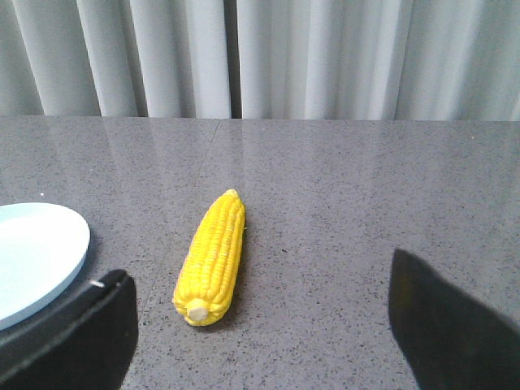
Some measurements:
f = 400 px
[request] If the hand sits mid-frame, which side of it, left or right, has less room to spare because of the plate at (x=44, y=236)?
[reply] left
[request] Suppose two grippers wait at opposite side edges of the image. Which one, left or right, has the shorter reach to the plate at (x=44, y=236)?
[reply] left
